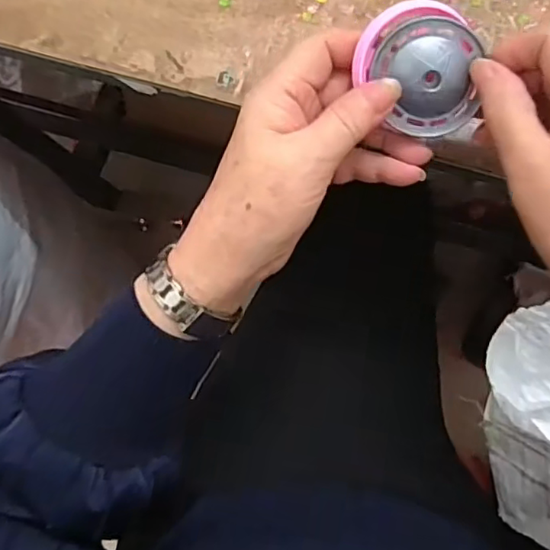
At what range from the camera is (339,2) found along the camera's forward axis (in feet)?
1.103

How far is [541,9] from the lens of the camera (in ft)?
1.062

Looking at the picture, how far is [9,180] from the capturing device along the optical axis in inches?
21.51

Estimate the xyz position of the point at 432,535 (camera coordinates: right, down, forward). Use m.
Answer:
(0.098, 0.155, 0.383)

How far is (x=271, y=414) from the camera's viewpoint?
0.459m

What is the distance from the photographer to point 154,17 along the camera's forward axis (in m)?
0.346

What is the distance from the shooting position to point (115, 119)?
3.191ft

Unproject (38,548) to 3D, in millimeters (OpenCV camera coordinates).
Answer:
(-102, 116, 299)

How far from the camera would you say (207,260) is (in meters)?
0.270

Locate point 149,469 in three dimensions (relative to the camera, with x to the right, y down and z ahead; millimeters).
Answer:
(-61, 94, 327)

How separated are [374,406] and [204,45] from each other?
0.991 feet

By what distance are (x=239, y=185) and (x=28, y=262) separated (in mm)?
342

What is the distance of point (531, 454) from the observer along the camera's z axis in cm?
40.5

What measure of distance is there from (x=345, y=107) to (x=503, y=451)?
289 mm

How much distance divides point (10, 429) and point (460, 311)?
1.205 ft

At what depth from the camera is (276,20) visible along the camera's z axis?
1.111ft

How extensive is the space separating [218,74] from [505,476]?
13.22 inches
